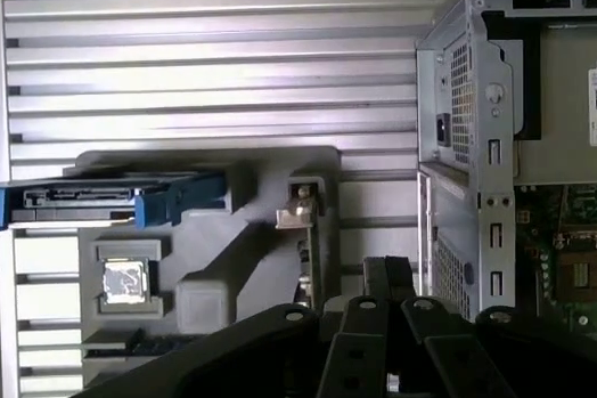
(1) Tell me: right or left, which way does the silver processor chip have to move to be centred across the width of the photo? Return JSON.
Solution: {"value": "right"}
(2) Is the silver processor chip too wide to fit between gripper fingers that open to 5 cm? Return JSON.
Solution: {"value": false}
